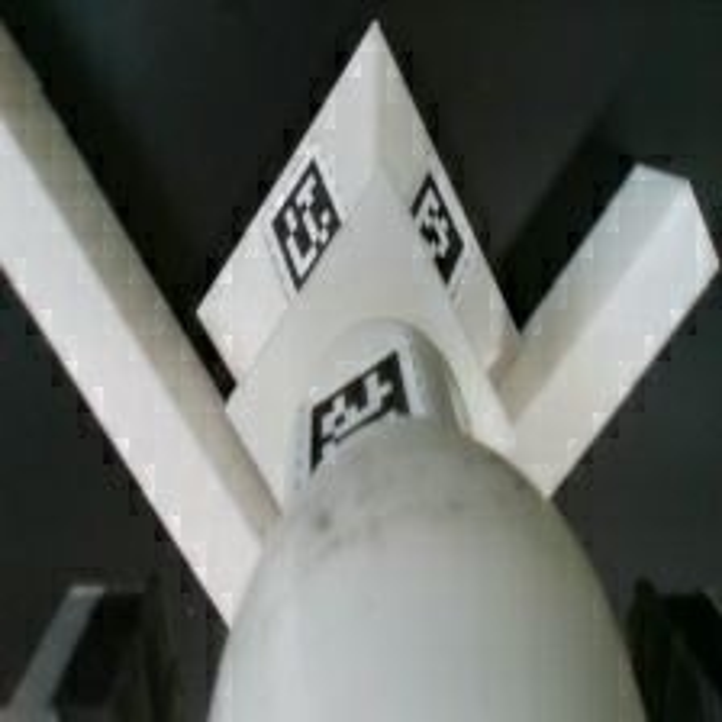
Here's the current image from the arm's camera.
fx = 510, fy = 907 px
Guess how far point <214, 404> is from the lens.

approx. 17.3 centimeters

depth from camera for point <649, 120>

approx. 18.8 centimeters

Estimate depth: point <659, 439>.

approx. 21.0 centimeters

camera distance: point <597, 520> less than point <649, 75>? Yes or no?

no

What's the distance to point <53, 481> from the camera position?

approx. 19.8 centimeters

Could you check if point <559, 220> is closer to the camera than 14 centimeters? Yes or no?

no

